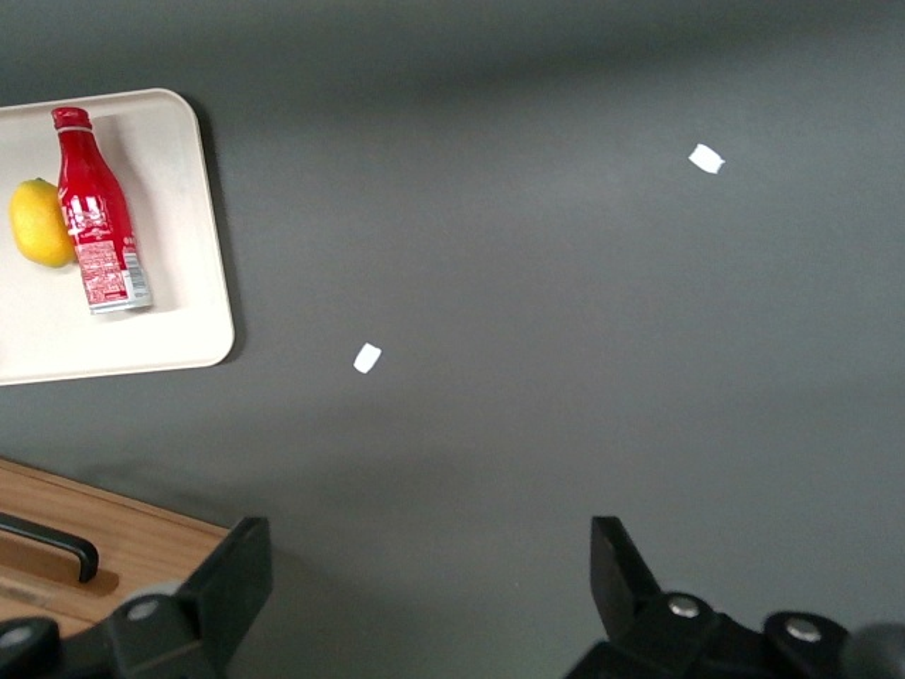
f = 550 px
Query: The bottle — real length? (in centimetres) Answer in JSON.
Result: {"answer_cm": 18.6}
